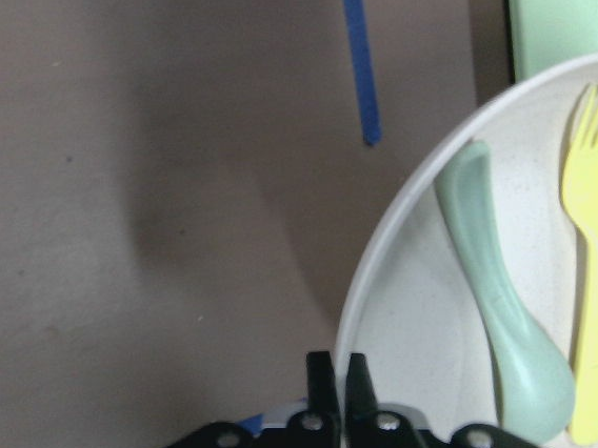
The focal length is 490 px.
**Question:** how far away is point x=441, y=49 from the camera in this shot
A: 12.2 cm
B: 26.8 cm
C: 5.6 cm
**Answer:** B

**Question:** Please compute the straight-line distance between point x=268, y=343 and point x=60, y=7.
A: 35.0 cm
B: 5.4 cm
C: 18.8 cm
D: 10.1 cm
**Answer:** C

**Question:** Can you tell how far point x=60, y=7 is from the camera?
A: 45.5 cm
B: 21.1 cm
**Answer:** B

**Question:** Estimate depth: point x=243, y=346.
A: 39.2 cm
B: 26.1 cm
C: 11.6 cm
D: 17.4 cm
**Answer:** B

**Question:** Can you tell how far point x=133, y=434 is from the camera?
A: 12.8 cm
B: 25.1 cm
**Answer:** B

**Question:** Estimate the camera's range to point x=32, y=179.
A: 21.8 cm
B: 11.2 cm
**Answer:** A

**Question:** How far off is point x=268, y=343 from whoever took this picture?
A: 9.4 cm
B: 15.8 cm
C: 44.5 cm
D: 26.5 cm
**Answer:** D

